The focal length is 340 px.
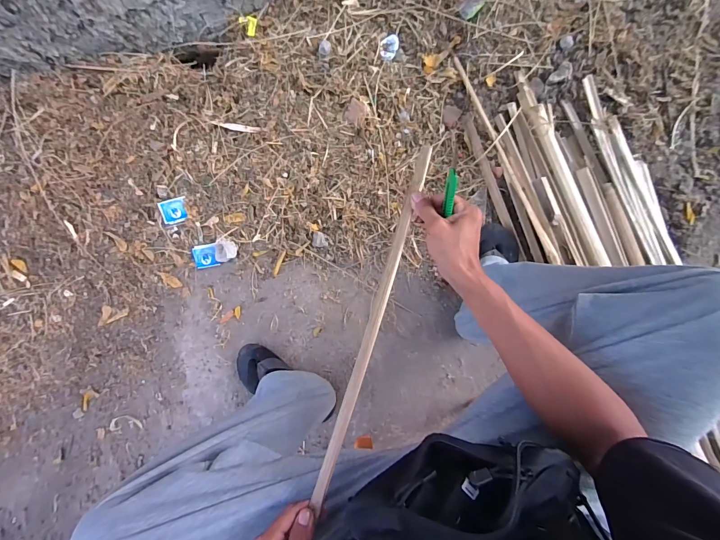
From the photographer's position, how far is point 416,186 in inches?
18.59

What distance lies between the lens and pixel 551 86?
2.645 feet

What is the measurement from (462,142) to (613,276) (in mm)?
467

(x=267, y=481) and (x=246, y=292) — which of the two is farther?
(x=246, y=292)

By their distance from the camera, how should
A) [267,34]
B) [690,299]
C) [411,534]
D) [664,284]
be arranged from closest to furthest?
[411,534]
[690,299]
[664,284]
[267,34]

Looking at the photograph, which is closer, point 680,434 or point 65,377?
point 680,434

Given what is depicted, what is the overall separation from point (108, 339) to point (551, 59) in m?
1.302

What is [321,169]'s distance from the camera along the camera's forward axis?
0.863m

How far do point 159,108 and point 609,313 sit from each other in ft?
3.404

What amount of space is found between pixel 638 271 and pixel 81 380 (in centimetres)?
121.3

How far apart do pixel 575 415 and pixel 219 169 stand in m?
0.865

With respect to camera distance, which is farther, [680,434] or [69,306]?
[69,306]

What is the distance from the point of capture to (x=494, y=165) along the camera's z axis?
82.6 centimetres

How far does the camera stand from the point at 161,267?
2.924 ft

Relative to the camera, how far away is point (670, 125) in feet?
2.626

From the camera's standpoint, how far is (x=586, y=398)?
365 millimetres

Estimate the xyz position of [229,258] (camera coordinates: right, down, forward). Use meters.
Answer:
(-0.330, -0.029, 0.866)

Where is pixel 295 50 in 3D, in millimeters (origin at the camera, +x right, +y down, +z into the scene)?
(-164, -553, 867)

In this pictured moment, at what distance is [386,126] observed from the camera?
2.778 feet

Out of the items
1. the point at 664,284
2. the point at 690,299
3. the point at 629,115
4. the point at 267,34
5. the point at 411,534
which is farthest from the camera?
the point at 267,34

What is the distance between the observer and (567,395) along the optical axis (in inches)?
14.67

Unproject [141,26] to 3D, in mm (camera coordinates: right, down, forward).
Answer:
(-522, -581, 819)

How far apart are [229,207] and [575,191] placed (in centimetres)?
82.0
